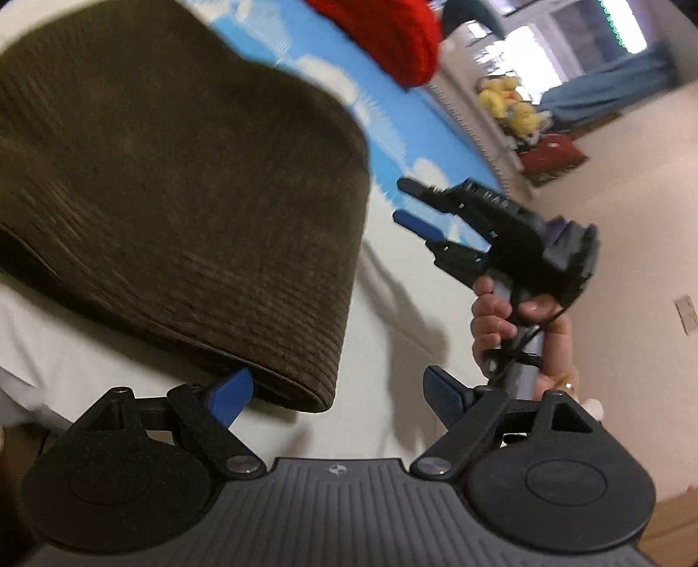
Let me know the depth of the spot at pixel (279,47). Measure in centimetres. Answer: 42.3 cm
Tell me the distance from the viewpoint to the spot at pixel (486,482). Measure in centimetres. Answer: 4.9 cm
If I'm looking through this camera, how far away is the spot at pixel (403,271) in centimetres? Answer: 41.3 cm
What's the depth of the spot at pixel (557,145) in this frame in centimetres? Answer: 131.6 cm
